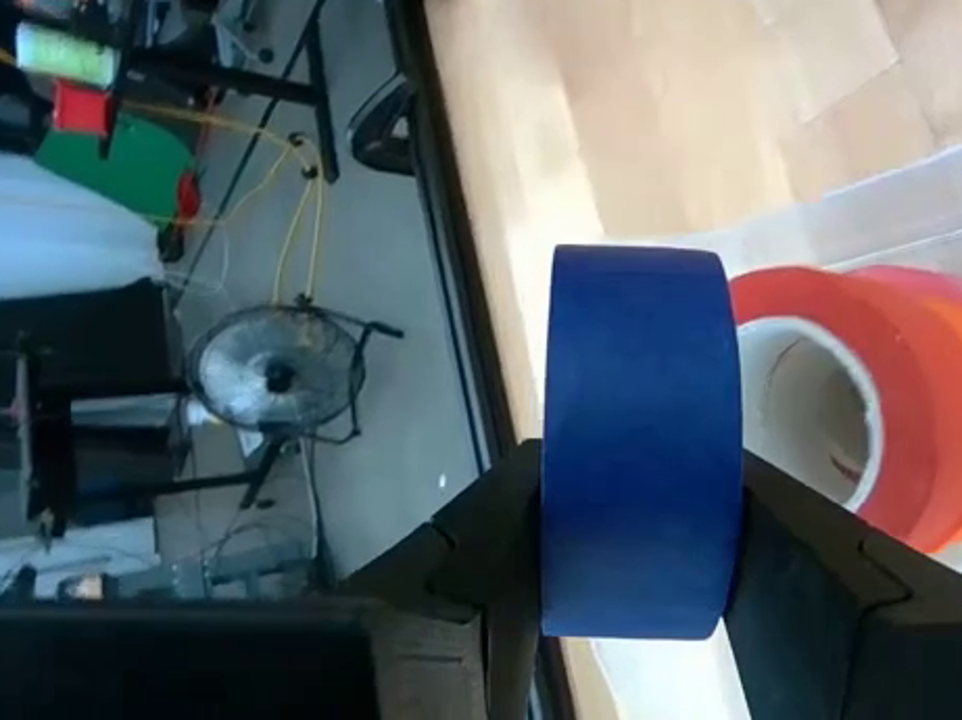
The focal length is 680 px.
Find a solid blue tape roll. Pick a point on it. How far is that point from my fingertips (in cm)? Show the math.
Where the fingertips would meet: pixel (623, 469), depth ≈ 11.0 cm
Solid blue tape roll: pixel (641, 462), depth ≈ 8.3 cm
Ahead = object depth - fingertip depth = 8.3 - 11.0 = -2.7 cm
Right of the fingertips ≈ 0.0 cm
Down from the fingertips ≈ -0.5 cm
Distance = √(ahead² + right² + down²) = √((-2.7)² + 0.0² + (-0.5)²) = 2.7 cm
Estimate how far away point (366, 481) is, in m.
2.471
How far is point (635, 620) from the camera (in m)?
0.091
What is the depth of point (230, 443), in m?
3.300
